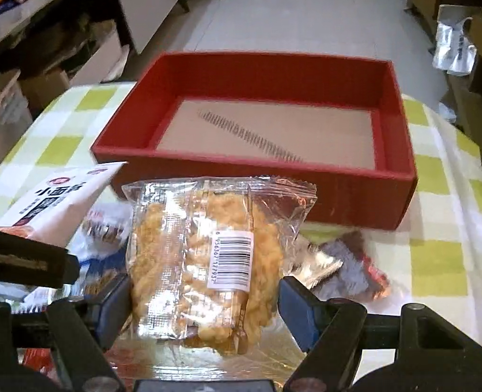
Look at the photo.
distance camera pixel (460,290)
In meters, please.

0.252 m

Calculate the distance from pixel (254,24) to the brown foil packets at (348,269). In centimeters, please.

114.9 cm

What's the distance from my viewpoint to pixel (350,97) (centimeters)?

40.3 cm

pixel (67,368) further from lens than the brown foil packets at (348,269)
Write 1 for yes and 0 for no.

0

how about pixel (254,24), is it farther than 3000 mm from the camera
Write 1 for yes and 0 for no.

0

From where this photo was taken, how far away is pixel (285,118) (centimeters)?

40.7 cm

